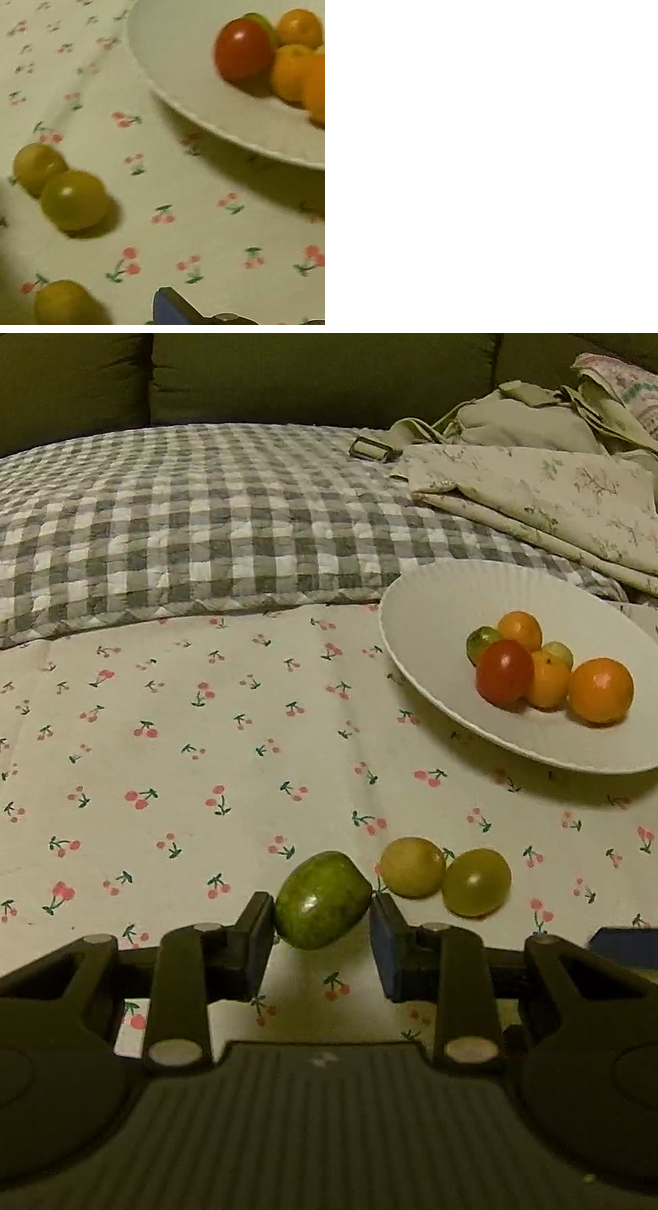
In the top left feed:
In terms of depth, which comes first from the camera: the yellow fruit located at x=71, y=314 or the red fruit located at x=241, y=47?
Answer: the yellow fruit
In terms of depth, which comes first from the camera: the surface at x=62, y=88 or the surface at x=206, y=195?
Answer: the surface at x=206, y=195
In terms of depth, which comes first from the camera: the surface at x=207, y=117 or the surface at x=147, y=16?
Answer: the surface at x=207, y=117
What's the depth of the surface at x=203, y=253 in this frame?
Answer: about 19.6 centimetres
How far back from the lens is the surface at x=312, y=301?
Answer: about 18.0 centimetres
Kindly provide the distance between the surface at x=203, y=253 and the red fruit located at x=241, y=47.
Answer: about 11.9 centimetres
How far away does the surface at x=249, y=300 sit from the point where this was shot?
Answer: about 18.1 centimetres
